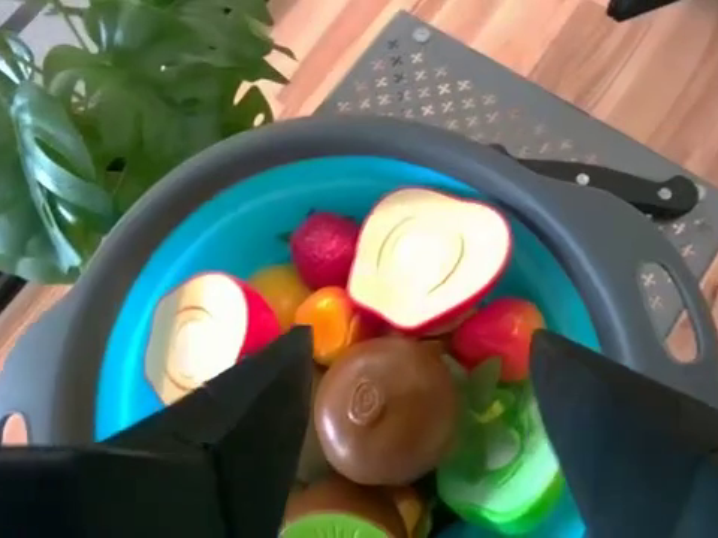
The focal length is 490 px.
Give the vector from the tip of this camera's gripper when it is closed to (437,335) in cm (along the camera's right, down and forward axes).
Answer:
(1.5, 0.5, 7.0)

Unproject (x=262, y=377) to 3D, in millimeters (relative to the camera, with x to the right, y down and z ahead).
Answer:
(-16, 18, 80)

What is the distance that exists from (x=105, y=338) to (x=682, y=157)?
439mm

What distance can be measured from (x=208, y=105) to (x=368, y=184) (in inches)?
3.80

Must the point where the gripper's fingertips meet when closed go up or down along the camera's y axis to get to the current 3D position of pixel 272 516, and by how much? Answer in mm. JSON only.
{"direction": "down", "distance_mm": 23}

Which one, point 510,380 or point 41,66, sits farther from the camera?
point 41,66

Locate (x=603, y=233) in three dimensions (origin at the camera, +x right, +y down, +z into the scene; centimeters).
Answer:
(8.4, -1.2, 16.3)

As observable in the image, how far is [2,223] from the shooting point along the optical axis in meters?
0.22

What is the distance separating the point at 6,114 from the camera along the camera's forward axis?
19.8 centimetres

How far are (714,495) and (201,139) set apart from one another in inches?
9.23

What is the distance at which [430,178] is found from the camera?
7.48 inches

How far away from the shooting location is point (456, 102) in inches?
10.84

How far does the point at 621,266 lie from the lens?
159 mm

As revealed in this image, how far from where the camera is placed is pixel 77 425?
0.552 ft

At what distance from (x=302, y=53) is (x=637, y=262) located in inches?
15.09

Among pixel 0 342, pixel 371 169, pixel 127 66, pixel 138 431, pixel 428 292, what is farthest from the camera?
pixel 0 342

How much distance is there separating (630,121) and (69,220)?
0.42m

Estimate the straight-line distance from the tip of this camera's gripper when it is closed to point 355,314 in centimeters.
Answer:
7.6

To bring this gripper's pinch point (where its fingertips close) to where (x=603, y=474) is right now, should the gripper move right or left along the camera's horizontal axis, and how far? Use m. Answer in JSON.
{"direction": "right", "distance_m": 0.026}

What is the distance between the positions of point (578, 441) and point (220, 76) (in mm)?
218

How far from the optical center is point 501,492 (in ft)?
0.52

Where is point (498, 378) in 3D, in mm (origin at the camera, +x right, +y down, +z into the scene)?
(51, 40, 173)

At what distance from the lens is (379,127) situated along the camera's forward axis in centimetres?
18.4

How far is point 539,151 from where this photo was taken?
263 millimetres

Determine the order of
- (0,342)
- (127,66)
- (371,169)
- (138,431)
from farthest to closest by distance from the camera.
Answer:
(0,342)
(127,66)
(371,169)
(138,431)

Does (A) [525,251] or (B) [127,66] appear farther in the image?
(B) [127,66]

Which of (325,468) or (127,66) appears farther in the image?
(127,66)
